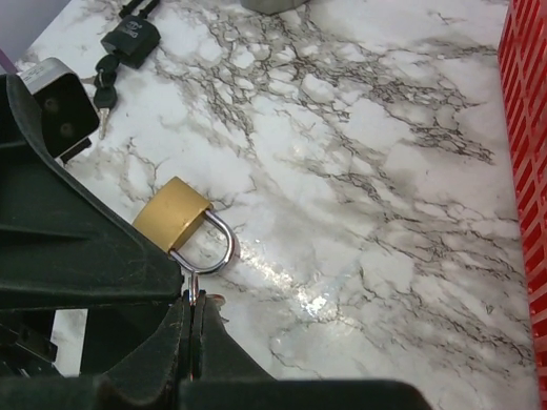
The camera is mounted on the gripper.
The distance between the camera and the key at pixel (106,95) comes out to 46.4 centimeters.
The black padlock at pixel (134,39) is approximately 4.8 centimeters in width.
A string stretched from the black padlock at pixel (134,39) to the key at pixel (106,95) would measure 6.9 centimeters.
Of the two, the black padlock at pixel (134,39) and the brass padlock at pixel (174,214), the farther is the black padlock.
